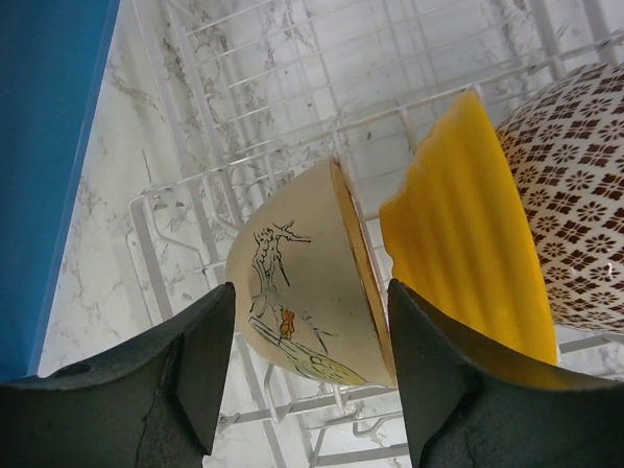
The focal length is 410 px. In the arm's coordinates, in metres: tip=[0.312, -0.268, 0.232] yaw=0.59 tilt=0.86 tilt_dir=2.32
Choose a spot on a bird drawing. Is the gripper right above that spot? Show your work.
Bird drawing: pixel (287, 325)
Spot straight below the gripper: (310, 292)
Error right in the picture ≈ -0.011 m
Error up in the picture ≈ -0.014 m
Picture right, in the arm's axes = (cos(yaw), sin(yaw)) = (cos(0.59), sin(0.59)) = (0.831, 0.556)
Picture up, in the arm's axes = (-sin(yaw), cos(yaw)) = (-0.556, 0.831)
Move = error right × picture right + error up × picture up = -0.011 × (0.831, 0.556) + (-0.014) × (-0.556, 0.831) = (-0.001, -0.018) m
Goal = tip + move = (0.312, -0.268) + (-0.001, -0.018) = (0.311, -0.286) m
Length of the move = √((-0.001)² + (-0.018)²) = 0.018 m
Lined up (within 0.02 m)? 0.018 < 0.02, so yes
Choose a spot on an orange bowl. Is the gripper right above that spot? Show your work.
Orange bowl: pixel (465, 230)
Spot straight below the gripper: (310, 292)
Error right in the picture ≈ 0.053 m
Error up in the picture ≈ 0.022 m
Picture right, in the arm's axes = (cos(yaw), sin(yaw)) = (cos(0.59), sin(0.59)) = (0.831, 0.556)
Picture up, in the arm's axes = (-sin(yaw), cos(yaw)) = (-0.556, 0.831)
Move = error right × picture right + error up × picture up = 0.053 × (0.831, 0.556) + 0.022 × (-0.556, 0.831) = (0.032, 0.048) m
Goal = tip + move = (0.312, -0.268) + (0.032, 0.048) = (0.344, -0.220) m
Length of the move = √(0.032² + 0.048²) = 0.058 m
Lined up (within 0.02 m)? 0.058 ≥ 0.02, so no
